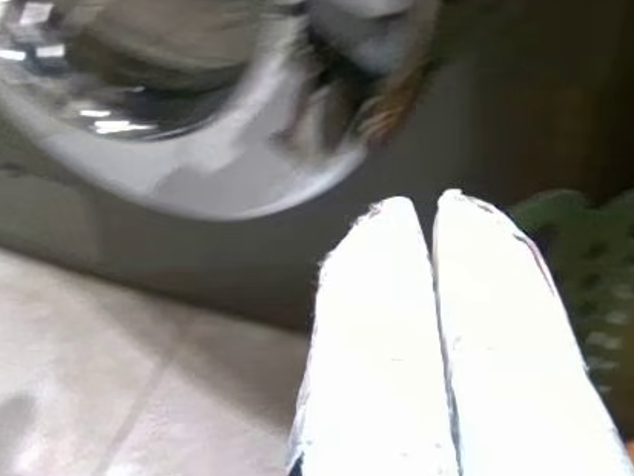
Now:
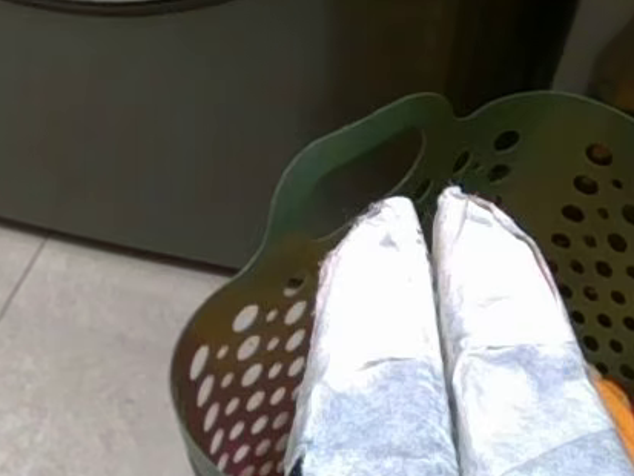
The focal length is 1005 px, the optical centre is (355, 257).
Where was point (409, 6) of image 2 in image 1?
[545, 99]
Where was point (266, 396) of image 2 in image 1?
out of view
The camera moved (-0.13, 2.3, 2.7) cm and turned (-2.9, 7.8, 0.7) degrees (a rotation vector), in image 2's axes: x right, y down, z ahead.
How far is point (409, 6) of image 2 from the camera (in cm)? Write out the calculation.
Match in image 1: (545, 99)
Lens distortion: small
Without the rotation = (545, 99) rotated by (2.9, -7.8, -0.7) degrees = (405, 48)
Disparity in y = 48 - 6 = 42 px
Pixels from centre = 48 - 257 = -209 px
Depth = (focal length × move down - pixels from centre × move ahead) / disparity = (1005 × 2.3 - (-209) × 2.7) / 42 = (2311.5 - (-564.3)) / 42 = 2875.8 / 42 = 68.5 cm
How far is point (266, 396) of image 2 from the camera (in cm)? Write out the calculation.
Match in image 1: out of view, so can't triangulate
Depth by eye ≈ 65.3 cm
